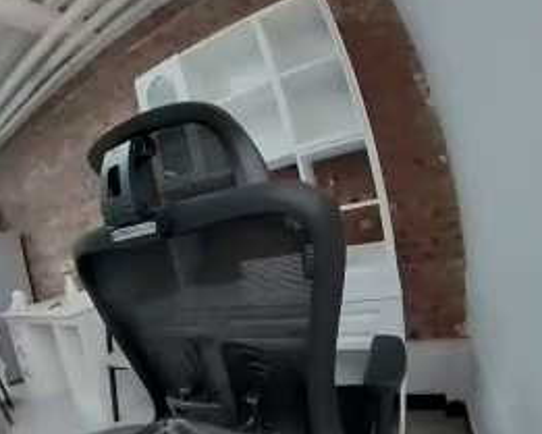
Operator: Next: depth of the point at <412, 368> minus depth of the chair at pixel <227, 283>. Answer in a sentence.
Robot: Compared with the chair at pixel <227, 283>, the point at <412, 368> is farther from the lens by 0.98m.
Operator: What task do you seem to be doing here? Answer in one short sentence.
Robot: No clear task can be seen, though I may be moving around or inspecting a room with furniture in it.
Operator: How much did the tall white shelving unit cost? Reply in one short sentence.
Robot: I can't tell its price from a photo.
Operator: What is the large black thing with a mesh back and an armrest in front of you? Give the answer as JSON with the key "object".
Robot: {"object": "office chair"}
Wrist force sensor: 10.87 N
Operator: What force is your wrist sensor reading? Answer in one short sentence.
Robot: My wrist force sensor reads 10.87 N.
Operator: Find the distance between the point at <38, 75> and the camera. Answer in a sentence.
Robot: The distance between the lens and the point at <38, 75> is 1.92m.
